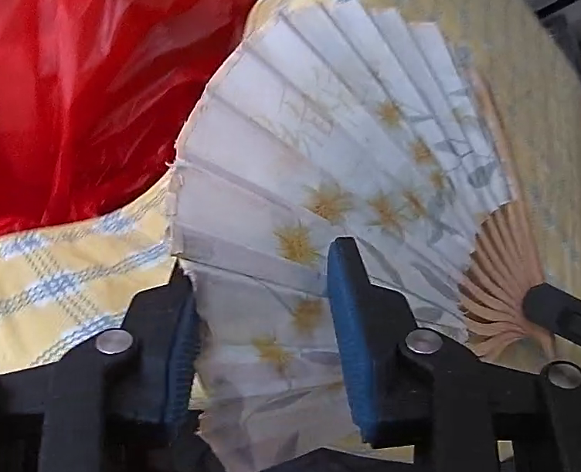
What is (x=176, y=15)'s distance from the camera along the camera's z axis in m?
0.25

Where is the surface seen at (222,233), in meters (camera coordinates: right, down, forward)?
(-0.017, 0.000, 0.123)

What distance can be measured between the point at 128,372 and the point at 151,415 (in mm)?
11

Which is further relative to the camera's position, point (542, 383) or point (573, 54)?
point (573, 54)

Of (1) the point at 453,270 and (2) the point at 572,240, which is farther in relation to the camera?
(2) the point at 572,240

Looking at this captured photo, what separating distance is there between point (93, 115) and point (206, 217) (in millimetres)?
157

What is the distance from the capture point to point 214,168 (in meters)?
0.13

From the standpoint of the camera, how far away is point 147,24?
24.2 centimetres

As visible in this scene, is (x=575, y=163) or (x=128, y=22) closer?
(x=128, y=22)

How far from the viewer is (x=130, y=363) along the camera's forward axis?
7.7 centimetres

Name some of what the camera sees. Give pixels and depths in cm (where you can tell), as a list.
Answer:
- red plastic bag (56, 96): 22.1 cm
- white folding fan (334, 166)

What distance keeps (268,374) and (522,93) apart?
0.28m

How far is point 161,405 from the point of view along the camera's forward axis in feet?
0.23

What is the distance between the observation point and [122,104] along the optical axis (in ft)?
0.83

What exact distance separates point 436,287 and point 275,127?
0.08 metres

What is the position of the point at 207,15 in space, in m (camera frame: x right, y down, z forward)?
(-0.050, -0.131, 0.262)

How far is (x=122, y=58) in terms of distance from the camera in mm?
238

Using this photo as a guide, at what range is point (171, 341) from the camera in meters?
0.09
